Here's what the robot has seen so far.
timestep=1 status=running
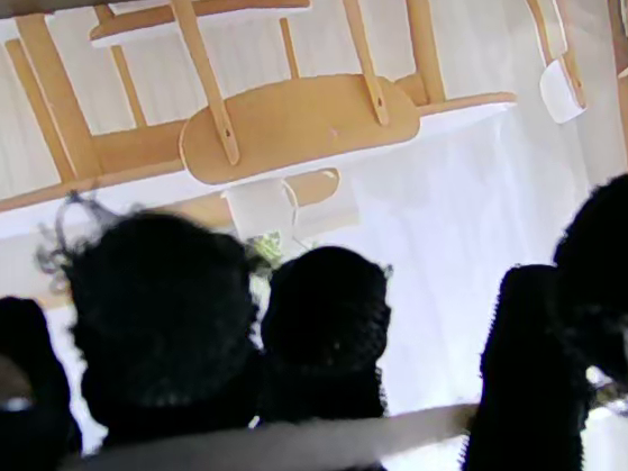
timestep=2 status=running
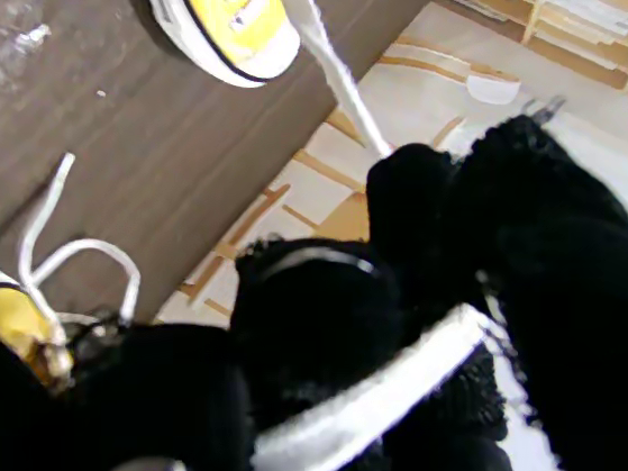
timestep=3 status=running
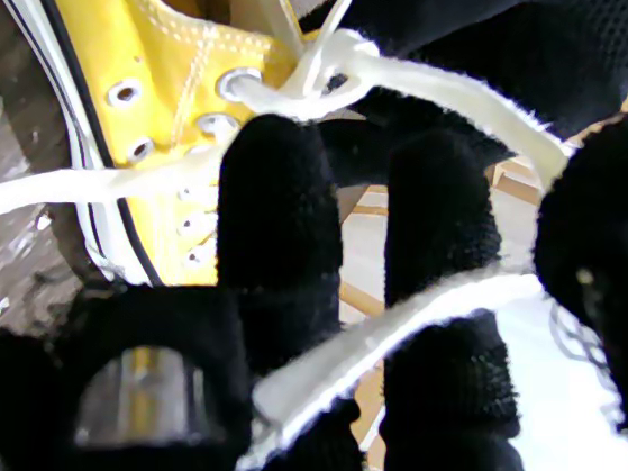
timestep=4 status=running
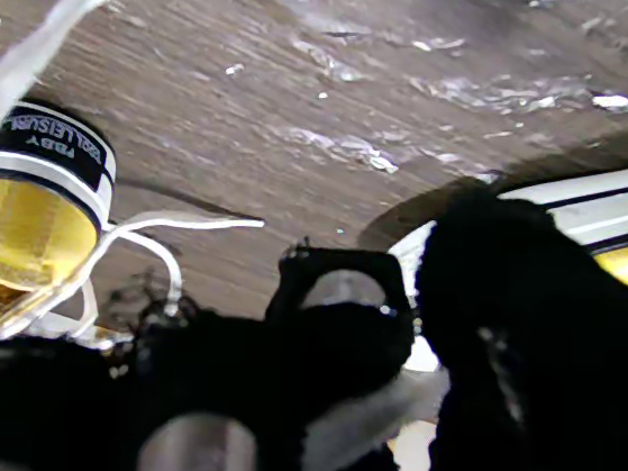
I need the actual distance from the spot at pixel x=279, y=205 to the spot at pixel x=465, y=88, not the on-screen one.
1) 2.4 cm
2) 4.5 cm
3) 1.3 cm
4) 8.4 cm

4)

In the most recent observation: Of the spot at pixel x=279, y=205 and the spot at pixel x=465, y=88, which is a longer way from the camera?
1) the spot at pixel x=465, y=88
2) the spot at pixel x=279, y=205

2)

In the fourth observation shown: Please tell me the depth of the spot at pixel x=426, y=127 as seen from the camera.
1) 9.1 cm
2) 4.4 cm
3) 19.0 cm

3)

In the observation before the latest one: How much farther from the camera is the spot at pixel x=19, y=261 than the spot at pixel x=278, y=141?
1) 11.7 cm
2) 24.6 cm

1)

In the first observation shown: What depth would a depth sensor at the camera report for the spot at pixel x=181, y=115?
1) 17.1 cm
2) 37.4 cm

2)

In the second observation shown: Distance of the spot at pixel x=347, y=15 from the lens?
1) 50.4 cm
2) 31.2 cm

1)

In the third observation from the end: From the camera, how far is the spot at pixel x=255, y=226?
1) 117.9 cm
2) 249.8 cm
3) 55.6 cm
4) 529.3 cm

3)

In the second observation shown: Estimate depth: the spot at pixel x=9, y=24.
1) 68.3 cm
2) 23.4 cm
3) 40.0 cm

2)

